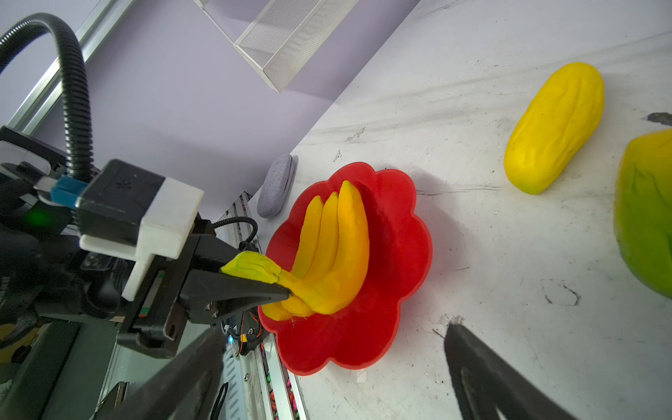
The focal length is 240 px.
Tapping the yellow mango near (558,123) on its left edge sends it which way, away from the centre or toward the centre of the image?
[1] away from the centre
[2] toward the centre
1
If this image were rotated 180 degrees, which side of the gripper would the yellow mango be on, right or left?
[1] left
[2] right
1
